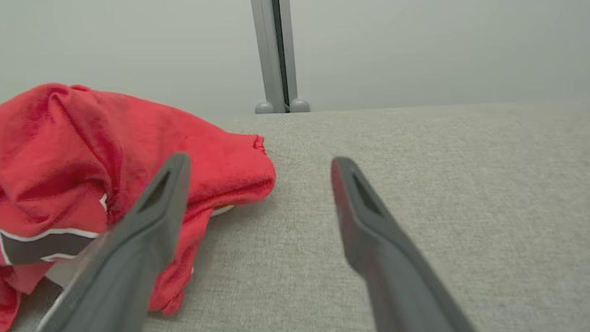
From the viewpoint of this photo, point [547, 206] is 25 centimeters away.
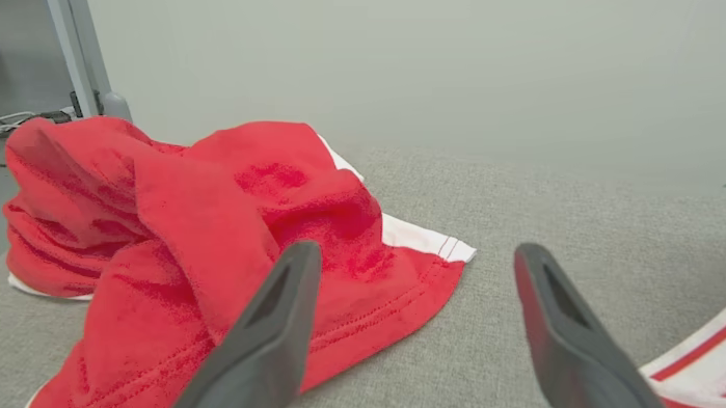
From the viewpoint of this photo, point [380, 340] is 23 centimeters away.
